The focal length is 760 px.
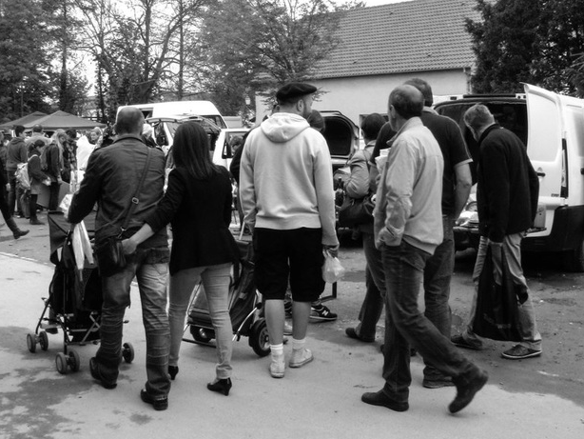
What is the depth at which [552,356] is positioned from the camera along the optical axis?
19.0 feet

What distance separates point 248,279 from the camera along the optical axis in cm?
572

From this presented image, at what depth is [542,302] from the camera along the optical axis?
25.0 ft

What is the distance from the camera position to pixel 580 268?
8.98 meters

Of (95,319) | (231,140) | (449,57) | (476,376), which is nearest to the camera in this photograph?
(476,376)

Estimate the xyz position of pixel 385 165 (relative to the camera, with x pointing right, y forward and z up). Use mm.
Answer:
(555, 4526, 321)

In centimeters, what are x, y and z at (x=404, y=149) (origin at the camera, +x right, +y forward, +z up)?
(64, 435, 40)

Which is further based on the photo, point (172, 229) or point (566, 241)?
point (566, 241)

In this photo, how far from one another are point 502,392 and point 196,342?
7.52 ft

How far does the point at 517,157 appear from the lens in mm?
5588

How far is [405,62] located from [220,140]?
62.4 ft

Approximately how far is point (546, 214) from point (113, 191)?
5.08m

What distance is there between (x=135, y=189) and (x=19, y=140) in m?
12.5

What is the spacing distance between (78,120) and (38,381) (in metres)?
23.8

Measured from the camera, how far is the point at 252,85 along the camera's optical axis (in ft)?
87.3

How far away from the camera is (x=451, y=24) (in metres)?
32.4

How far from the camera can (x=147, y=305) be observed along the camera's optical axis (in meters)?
4.76

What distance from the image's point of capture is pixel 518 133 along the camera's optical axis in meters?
9.43

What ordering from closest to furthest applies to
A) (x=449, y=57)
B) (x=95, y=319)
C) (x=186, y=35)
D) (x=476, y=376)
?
(x=476, y=376) → (x=95, y=319) → (x=449, y=57) → (x=186, y=35)

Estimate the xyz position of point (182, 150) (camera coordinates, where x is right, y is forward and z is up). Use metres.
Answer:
(-0.68, 4.71, 0.42)

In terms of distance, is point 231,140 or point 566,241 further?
point 231,140

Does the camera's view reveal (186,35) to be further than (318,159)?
Yes

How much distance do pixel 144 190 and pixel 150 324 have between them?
82 centimetres
